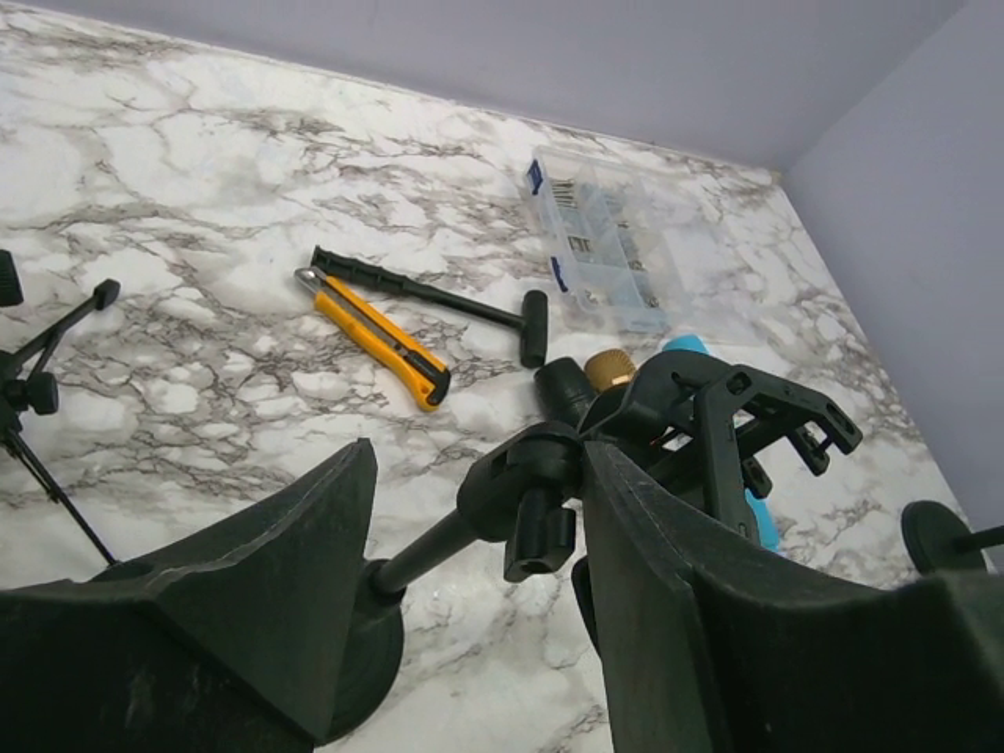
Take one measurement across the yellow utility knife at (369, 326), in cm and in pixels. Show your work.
Actual span ≈ 14.0 cm
Edge pixels: (309, 269), (443, 397)
Span in pixels = √((443 - 309)² + (397 - 269)²) = 185 px
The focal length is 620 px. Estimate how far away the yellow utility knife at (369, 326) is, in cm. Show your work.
Depth = focal length · actual span / span in pixels = 620 · 14.0 / 185 = 46.9 cm
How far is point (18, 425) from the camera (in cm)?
29.3
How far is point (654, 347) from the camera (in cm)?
61.3
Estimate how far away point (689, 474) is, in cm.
15.5
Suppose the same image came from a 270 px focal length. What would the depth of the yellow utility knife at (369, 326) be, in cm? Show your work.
Depth = focal length · actual span / span in pixels = 270 · 14.0 / 185 = 20.4 cm
